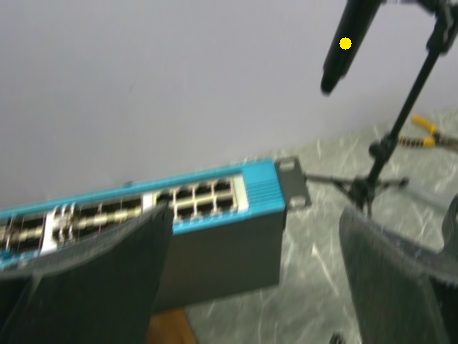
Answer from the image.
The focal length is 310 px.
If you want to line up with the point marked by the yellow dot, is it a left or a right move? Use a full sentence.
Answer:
Measured against the claw, the point marked by the yellow dot lies right.
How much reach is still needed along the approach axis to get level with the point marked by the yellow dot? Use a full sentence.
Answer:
Depth-wise, along the approach, the point marked by the yellow dot lies in front of the fingers by 0.220 m.
